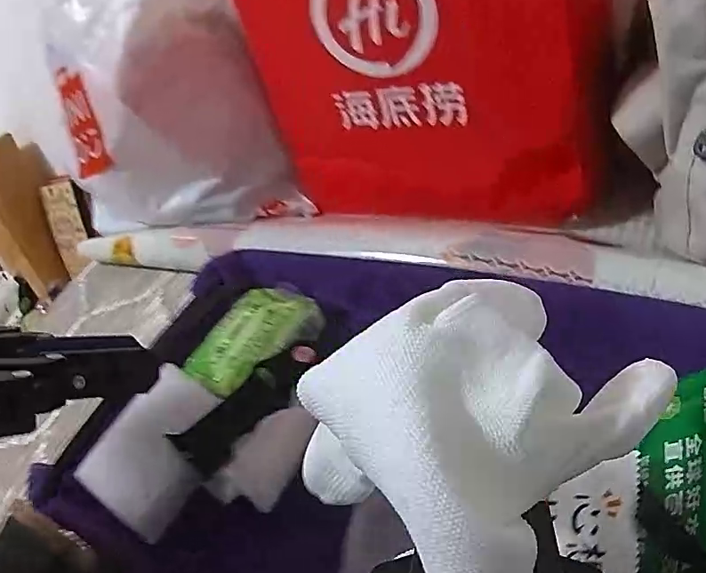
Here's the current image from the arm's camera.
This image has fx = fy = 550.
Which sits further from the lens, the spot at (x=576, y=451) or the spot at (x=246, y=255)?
The spot at (x=246, y=255) sits farther back.
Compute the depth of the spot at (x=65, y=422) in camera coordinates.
The depth is 37 centimetres.
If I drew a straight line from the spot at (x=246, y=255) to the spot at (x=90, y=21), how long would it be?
Best guess: 24 centimetres.
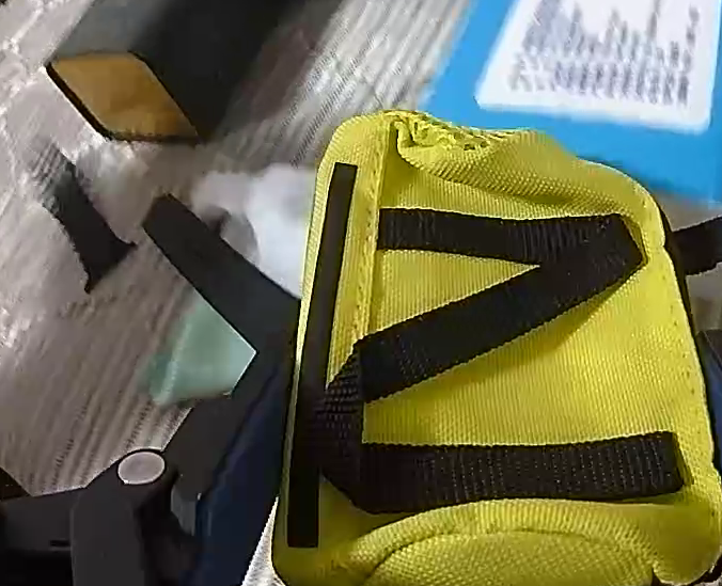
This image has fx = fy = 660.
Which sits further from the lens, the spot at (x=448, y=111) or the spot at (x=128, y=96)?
The spot at (x=128, y=96) sits farther back.
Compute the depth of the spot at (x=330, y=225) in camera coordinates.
The depth is 12 centimetres.
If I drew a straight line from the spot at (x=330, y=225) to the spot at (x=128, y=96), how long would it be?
Best guess: 21 centimetres.
